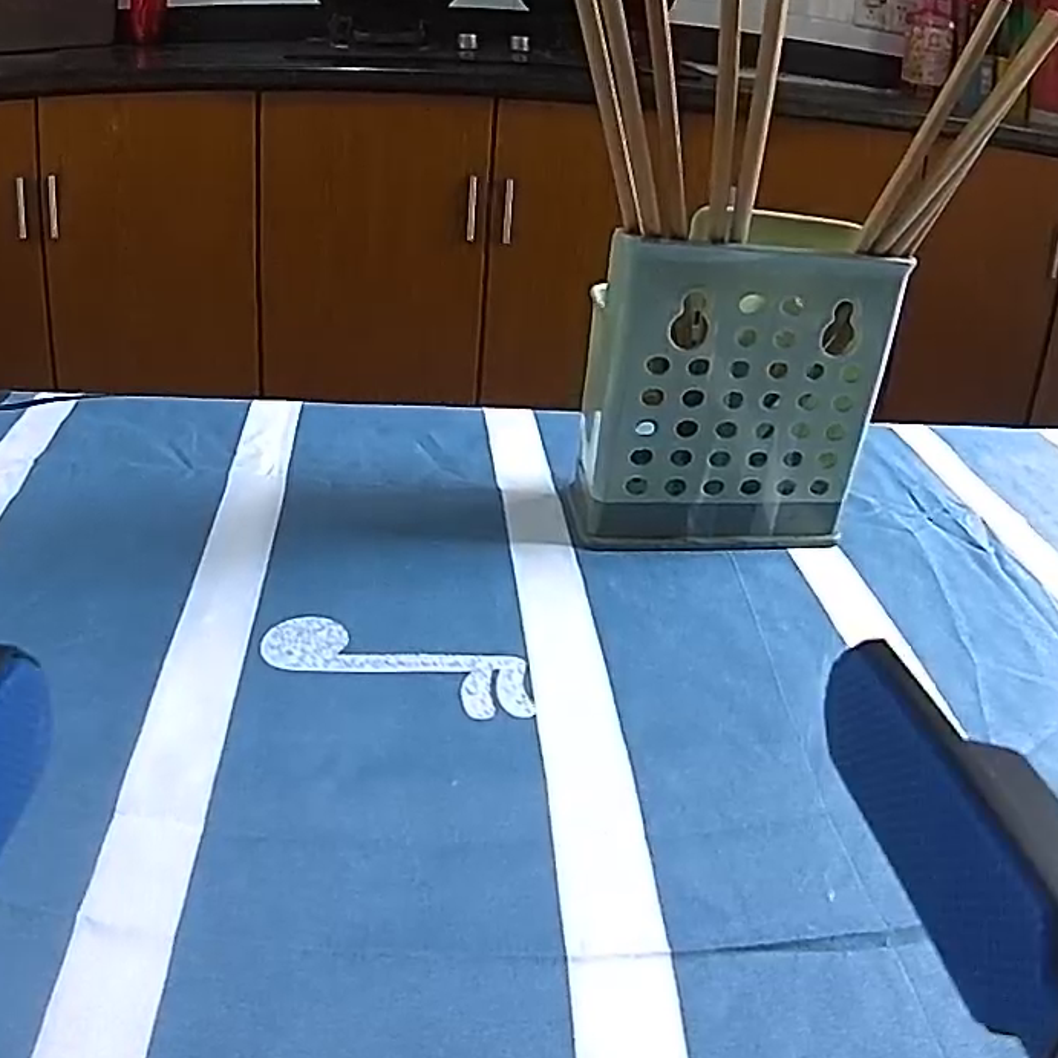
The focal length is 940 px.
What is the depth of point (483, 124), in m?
1.470
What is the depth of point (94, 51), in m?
1.737
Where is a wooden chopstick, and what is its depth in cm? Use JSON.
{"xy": [747, 195], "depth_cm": 34.2}
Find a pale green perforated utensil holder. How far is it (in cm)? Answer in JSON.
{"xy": [731, 388], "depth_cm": 38.6}
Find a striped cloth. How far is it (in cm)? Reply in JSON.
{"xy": [441, 954], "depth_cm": 21.7}
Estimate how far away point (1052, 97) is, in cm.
166.7
